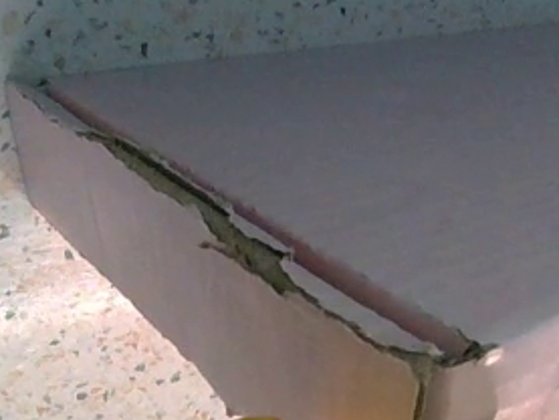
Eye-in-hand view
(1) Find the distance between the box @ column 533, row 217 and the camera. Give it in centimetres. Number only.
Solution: 11.3
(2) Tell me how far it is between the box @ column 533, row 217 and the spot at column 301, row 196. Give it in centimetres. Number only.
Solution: 3.5
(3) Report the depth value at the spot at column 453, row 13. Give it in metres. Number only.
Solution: 0.243
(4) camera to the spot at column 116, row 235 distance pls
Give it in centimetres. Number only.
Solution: 14.8
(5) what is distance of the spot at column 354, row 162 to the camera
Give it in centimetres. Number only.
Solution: 13.4
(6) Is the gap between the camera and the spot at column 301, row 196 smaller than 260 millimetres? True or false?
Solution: true
